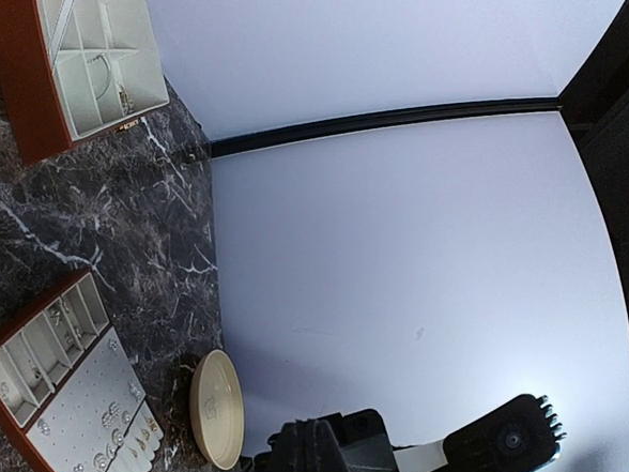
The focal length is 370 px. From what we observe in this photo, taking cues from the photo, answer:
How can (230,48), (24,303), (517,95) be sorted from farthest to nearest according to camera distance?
(517,95), (230,48), (24,303)

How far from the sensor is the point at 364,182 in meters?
0.837

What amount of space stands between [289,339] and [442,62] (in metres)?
0.671

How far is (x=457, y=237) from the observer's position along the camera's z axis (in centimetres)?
77.6

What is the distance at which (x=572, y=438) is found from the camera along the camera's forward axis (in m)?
0.606

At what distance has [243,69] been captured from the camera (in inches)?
25.38

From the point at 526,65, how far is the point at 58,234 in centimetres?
94.1

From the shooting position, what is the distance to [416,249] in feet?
2.550

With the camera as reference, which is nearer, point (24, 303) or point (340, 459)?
point (340, 459)

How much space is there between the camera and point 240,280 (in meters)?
0.787

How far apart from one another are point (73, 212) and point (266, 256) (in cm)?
52.0

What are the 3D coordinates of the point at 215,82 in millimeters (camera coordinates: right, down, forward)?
(-193, -303, 667)

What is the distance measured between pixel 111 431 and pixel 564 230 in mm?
948

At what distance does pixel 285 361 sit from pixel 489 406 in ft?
1.472

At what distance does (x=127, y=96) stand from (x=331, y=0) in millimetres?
353

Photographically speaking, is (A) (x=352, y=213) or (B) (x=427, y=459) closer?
(B) (x=427, y=459)

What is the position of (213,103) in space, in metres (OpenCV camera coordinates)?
(-0.212, -0.282, 0.724)

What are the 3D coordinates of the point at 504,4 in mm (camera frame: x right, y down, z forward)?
(359, -430, 530)

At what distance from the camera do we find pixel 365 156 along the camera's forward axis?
0.857 metres

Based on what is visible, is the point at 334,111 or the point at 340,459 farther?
the point at 334,111

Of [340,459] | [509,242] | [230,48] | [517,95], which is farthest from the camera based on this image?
[517,95]

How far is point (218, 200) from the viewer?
2.800 ft

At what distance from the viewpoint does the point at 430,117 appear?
85.2 cm
